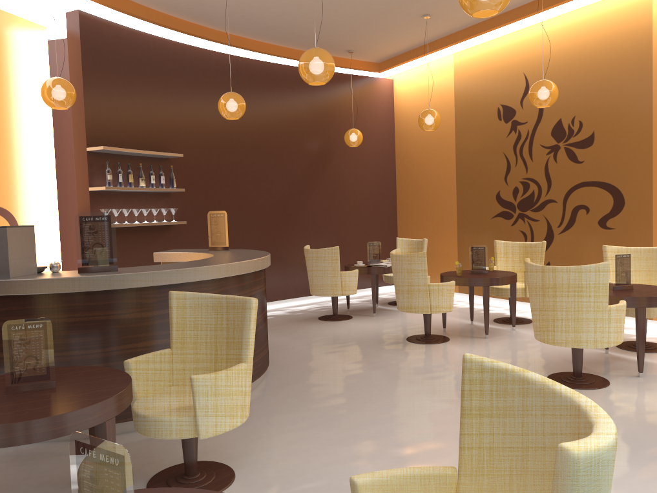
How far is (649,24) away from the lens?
639 cm

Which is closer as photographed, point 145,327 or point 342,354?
point 145,327

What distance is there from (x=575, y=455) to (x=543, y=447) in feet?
1.70

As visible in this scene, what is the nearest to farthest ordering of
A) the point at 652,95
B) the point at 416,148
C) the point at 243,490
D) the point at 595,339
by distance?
1. the point at 243,490
2. the point at 595,339
3. the point at 652,95
4. the point at 416,148

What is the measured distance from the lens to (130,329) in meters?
3.87

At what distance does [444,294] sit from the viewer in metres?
6.07

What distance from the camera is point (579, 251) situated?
730 centimetres

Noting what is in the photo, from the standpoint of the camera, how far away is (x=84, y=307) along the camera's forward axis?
3758mm

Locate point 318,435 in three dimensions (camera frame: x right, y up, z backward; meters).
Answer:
(-0.06, -1.24, -3.76)

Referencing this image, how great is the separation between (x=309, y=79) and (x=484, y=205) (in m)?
4.79

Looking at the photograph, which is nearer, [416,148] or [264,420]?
[264,420]

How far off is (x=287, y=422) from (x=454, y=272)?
3525 mm

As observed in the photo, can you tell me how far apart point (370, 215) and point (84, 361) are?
6865 millimetres

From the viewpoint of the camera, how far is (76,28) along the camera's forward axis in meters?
6.38

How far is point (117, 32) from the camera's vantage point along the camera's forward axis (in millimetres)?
6842

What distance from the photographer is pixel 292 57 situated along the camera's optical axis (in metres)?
8.84

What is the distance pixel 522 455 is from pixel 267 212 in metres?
7.51

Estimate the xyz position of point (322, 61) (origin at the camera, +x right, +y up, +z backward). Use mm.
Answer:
(-46, 1449, -4495)

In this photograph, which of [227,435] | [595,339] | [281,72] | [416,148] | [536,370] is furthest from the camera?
[416,148]

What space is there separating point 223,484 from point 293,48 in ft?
23.5

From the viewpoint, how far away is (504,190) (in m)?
8.27

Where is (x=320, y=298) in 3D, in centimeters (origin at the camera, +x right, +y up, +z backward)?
(-14, -88, -966)

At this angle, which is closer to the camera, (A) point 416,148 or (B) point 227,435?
(B) point 227,435
